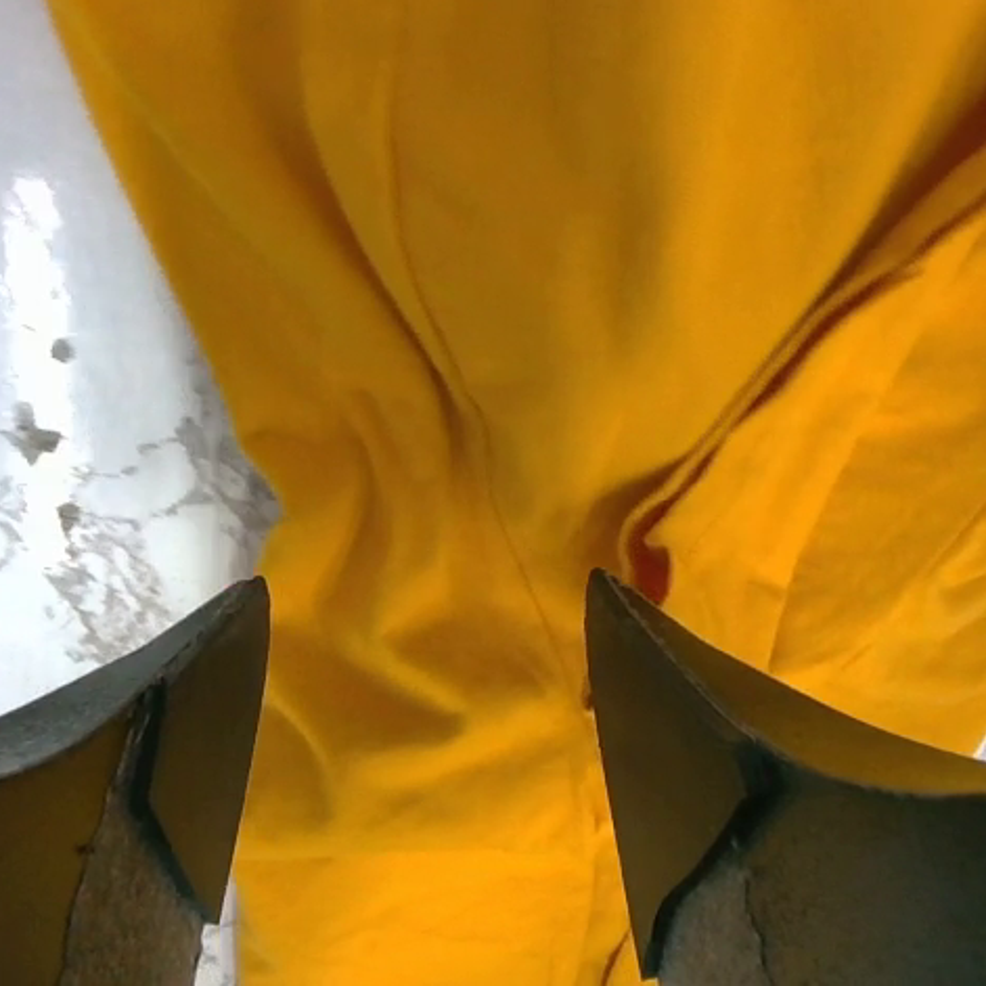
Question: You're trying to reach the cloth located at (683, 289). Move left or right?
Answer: Should be right.

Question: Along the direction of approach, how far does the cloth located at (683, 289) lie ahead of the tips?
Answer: 0.029 meters more.

